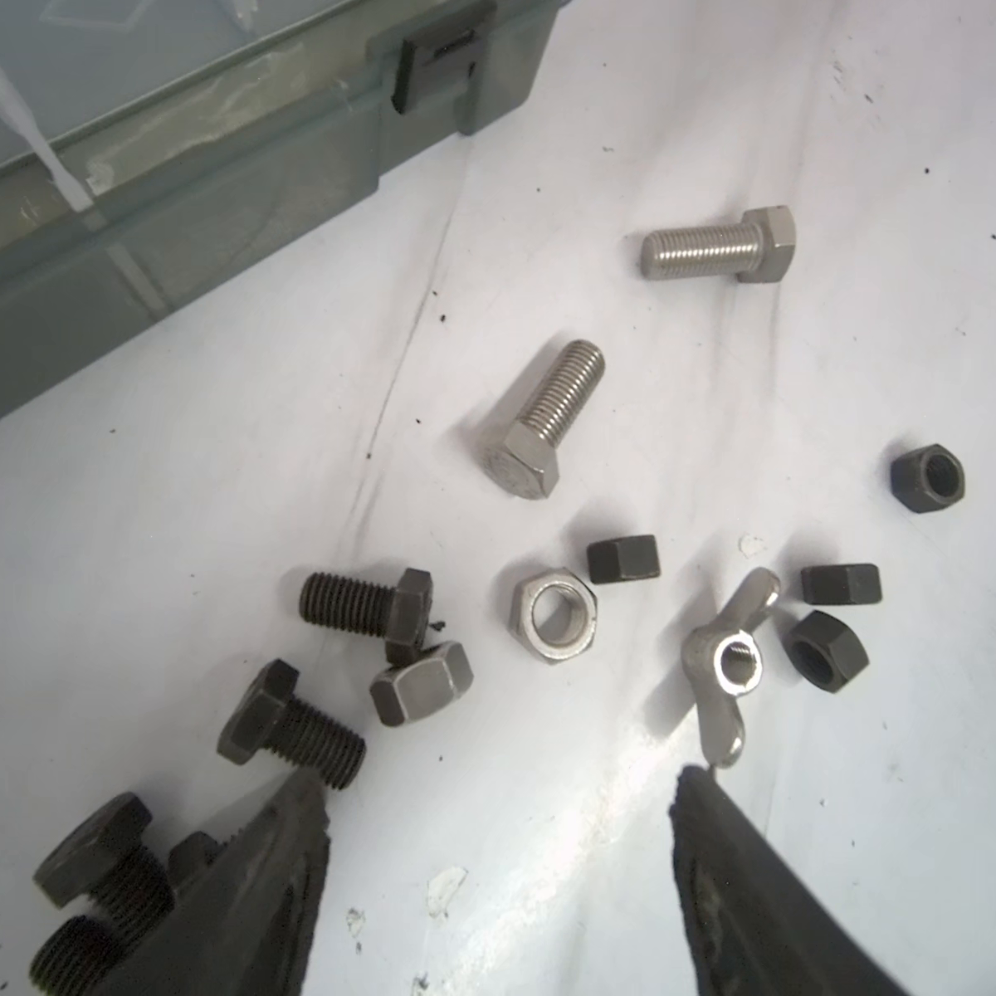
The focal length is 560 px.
1. If the wing nut at pixel 726,665 were slid straight up to the top edge of the photo, would it still be in the right half?
yes
2. Which direction would be a mistaken instruction for sliding from the wing nut at pixel 726,665 over to the silver hex nut at pixel 554,615 in this image, right or left?
right
